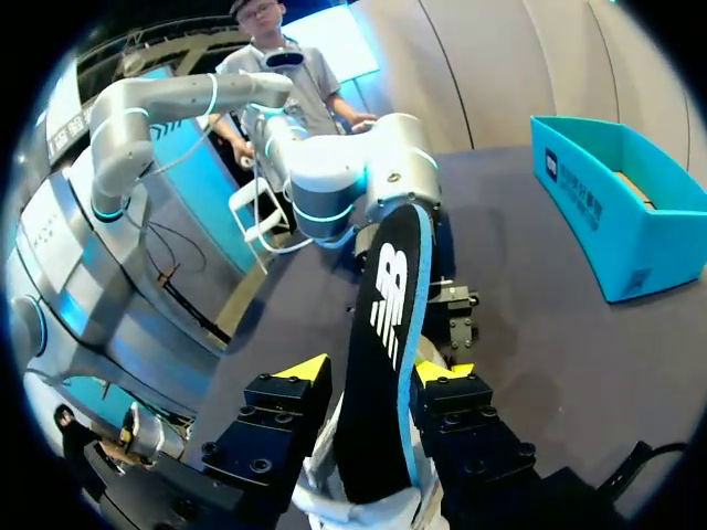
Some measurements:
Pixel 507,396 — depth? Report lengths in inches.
7 inches

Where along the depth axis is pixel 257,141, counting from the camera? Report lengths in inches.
18 inches

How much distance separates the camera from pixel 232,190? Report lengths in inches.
86 inches

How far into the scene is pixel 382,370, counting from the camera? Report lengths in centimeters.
9 centimeters

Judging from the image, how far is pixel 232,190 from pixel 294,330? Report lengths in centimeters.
253 centimeters

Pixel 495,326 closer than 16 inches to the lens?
Yes

